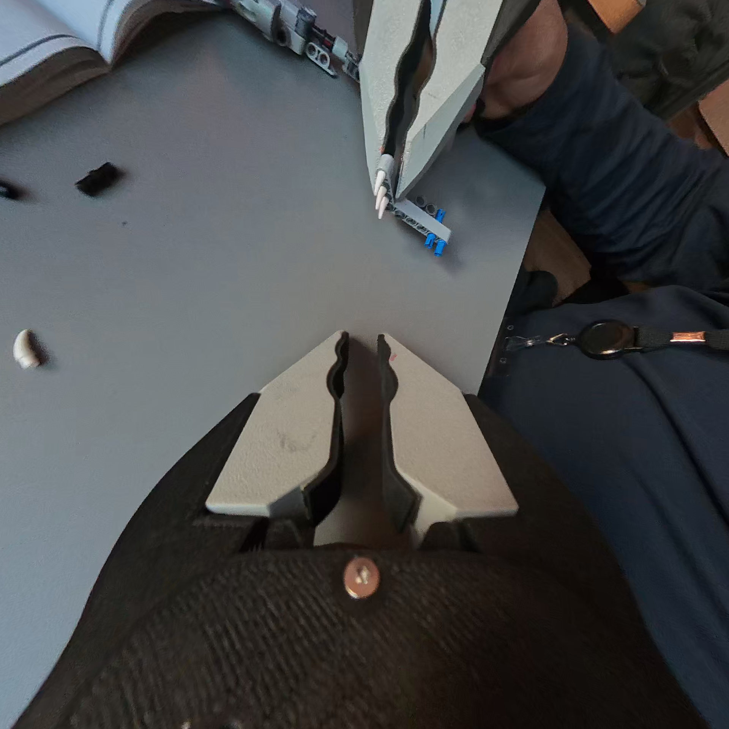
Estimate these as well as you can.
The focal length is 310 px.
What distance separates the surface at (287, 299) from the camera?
14.9 cm

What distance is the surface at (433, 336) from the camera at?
18.6 cm

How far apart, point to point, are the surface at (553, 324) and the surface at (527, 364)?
5.0 cm

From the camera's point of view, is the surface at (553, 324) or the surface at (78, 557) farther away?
the surface at (553, 324)

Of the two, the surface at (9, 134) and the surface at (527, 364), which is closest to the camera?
the surface at (9, 134)

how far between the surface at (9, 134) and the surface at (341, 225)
13.4 cm

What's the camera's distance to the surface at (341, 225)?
17.5 cm

